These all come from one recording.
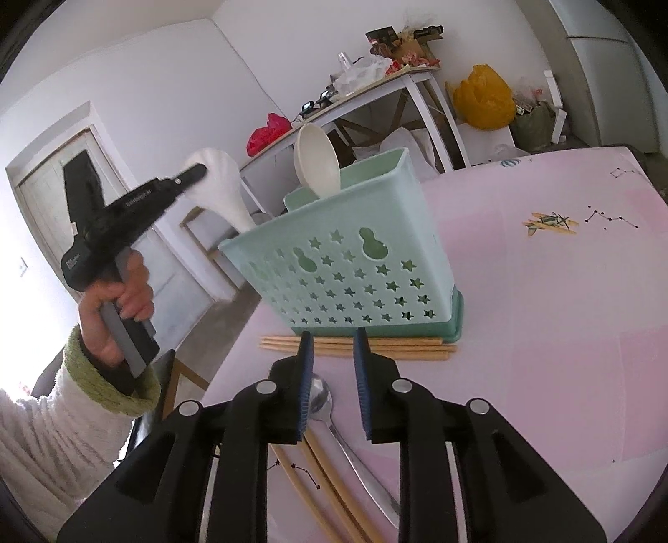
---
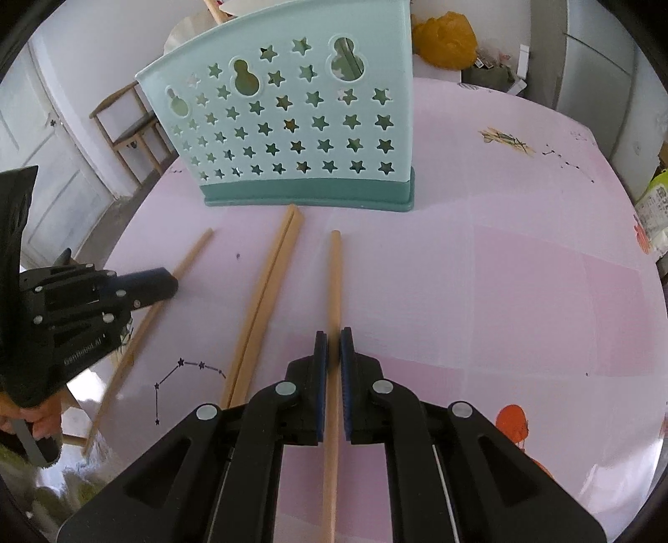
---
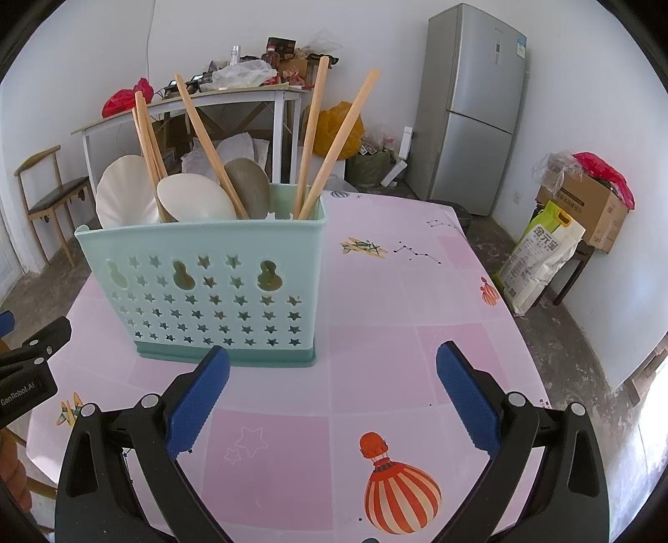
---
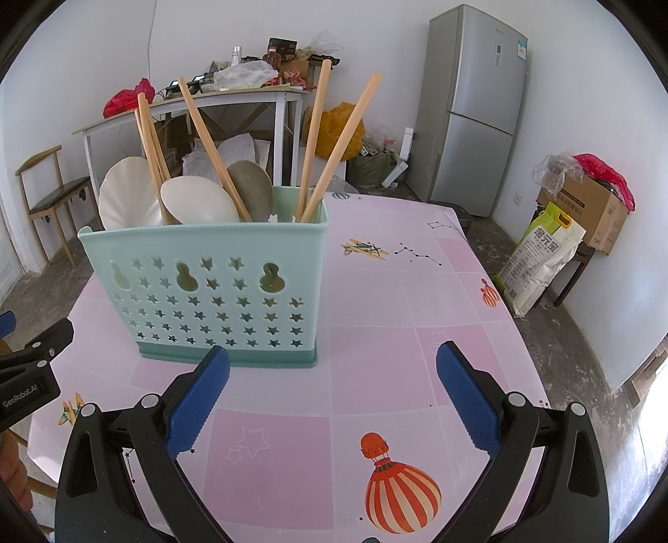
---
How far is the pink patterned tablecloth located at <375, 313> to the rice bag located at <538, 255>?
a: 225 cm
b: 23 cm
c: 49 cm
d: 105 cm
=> d
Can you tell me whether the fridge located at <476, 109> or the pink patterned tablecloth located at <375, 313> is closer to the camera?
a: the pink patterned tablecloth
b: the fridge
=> a
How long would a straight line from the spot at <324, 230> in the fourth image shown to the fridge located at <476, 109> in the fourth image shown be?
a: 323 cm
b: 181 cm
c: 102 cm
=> b
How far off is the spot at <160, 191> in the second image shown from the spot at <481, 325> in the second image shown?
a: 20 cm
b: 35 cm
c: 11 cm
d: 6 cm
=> b
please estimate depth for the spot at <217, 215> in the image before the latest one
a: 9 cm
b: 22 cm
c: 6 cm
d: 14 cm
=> d
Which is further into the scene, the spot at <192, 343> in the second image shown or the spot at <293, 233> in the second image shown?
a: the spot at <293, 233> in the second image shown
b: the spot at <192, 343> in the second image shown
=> a
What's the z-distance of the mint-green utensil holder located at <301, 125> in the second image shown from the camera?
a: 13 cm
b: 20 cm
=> a
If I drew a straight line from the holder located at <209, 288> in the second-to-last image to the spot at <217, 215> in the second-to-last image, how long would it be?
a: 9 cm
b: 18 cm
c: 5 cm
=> c
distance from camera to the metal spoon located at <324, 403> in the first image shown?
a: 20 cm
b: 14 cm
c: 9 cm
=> a
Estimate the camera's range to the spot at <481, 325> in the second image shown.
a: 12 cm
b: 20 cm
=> a
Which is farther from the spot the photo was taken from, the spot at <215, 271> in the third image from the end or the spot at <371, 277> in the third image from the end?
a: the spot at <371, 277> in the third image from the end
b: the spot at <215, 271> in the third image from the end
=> b
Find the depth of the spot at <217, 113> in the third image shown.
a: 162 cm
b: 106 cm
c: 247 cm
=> a
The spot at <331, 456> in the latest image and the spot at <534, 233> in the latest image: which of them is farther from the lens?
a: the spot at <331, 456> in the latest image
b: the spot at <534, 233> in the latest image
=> b
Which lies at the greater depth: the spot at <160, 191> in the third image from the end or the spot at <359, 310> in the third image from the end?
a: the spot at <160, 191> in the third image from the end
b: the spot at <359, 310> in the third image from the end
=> a
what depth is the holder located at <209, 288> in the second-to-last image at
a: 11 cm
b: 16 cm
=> b
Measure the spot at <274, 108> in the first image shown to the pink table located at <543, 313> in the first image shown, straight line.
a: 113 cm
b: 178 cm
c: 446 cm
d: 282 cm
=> d
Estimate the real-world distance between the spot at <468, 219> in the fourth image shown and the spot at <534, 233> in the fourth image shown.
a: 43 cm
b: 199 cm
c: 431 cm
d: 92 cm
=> a
